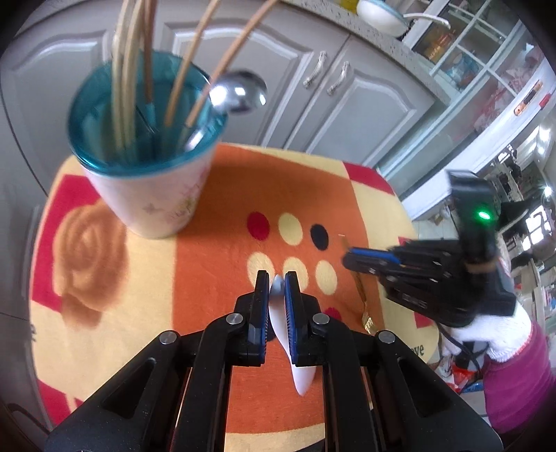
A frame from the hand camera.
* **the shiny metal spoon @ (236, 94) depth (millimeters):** 128
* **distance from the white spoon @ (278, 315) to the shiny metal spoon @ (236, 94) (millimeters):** 160
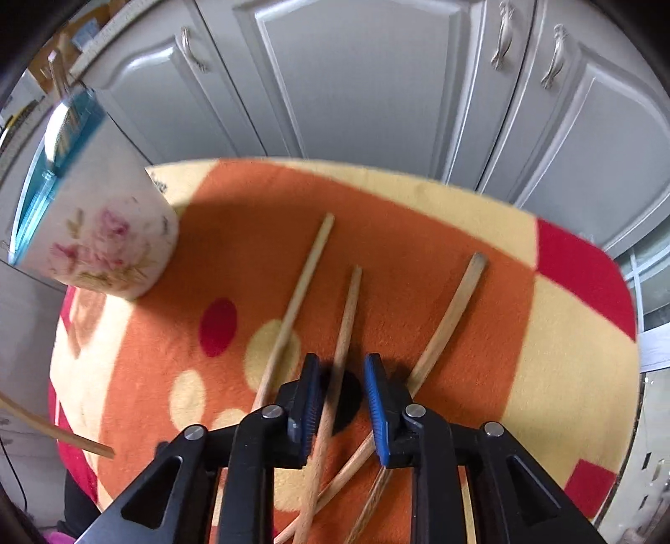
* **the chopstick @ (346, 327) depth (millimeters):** 131
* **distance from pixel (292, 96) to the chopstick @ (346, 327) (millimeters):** 404
